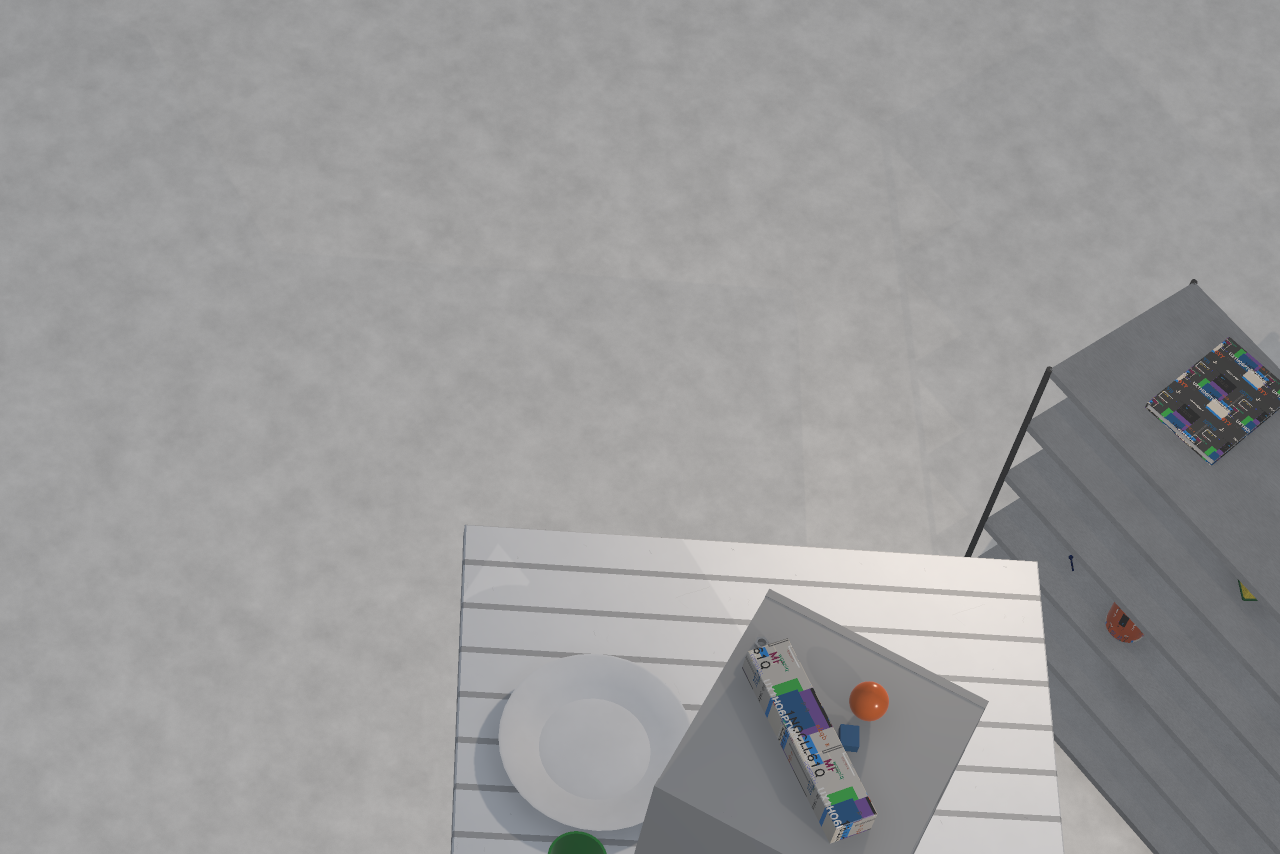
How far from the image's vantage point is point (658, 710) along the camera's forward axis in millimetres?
3256

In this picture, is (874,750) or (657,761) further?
(657,761)

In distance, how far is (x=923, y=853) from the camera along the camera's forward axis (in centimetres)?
321.3

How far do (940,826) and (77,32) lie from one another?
2309mm

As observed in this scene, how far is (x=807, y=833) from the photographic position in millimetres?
2712

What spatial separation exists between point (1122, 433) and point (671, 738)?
86.6cm

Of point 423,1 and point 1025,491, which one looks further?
point 423,1

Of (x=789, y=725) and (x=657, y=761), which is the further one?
(x=657, y=761)

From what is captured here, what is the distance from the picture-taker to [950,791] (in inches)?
128.40

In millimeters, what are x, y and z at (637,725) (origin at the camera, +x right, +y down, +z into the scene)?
(-3, 348, 3253)

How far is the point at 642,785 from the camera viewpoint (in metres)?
3.209

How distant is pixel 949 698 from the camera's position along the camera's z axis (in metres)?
2.814

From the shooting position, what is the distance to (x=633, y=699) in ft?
10.713

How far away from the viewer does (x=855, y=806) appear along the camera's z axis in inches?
106.07

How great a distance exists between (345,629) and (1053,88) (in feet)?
5.507

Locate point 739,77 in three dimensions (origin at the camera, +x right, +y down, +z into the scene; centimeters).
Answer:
(17.4, -61.3, 489.3)

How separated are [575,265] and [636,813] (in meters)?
1.615
